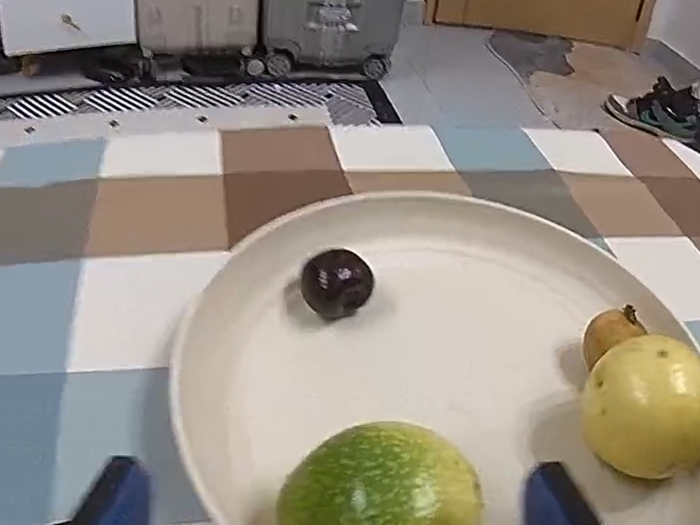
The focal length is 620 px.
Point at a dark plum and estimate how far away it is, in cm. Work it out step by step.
Location: (337, 284)
Endpoints: (310, 308), (361, 257)
Size in the image = √((361 - 310)² + (308 - 257)²) = 72 px
Actual size ≈ 2.7 cm
Distance = focal length · actual size / size in the image = 620 · 2.7 / 72 = 23.2 cm
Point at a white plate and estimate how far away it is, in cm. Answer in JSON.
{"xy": [192, 377], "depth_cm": 18.9}
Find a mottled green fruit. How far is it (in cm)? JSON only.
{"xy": [379, 514], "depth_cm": 13.7}
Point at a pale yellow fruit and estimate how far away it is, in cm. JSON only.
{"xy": [649, 405], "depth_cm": 17.0}
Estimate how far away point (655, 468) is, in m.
0.175
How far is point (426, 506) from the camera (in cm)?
13.7
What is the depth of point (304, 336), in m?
0.231
